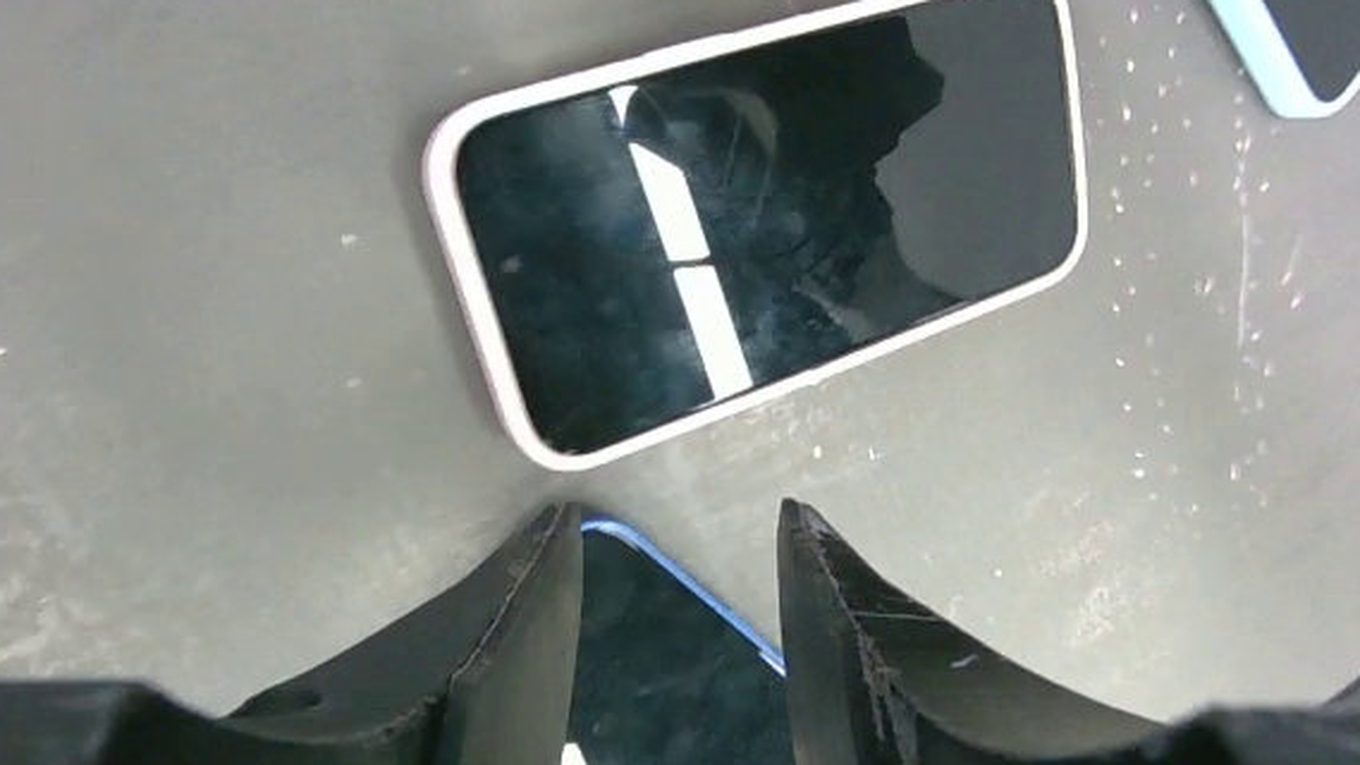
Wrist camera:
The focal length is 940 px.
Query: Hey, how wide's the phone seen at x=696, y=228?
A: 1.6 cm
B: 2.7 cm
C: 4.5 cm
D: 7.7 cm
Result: D
